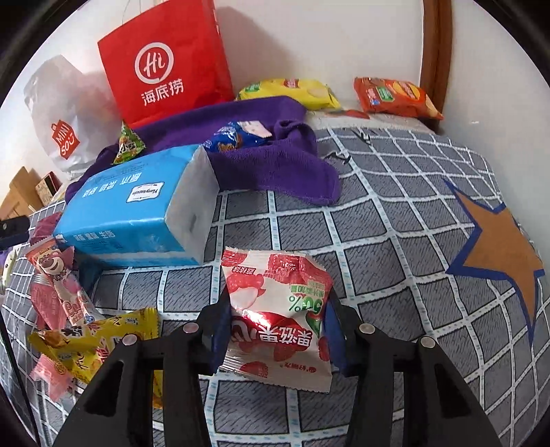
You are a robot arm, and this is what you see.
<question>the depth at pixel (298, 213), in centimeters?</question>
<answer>~16.7 cm</answer>
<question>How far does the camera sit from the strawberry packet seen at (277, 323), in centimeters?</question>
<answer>~8.7 cm</answer>
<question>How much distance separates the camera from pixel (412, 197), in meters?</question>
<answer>~0.167 m</answer>
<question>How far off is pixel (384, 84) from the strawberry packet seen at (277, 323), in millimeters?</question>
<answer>~474 mm</answer>
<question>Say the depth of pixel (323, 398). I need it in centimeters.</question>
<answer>~8.2 cm</answer>
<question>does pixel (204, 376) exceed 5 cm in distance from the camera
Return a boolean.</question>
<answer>true</answer>
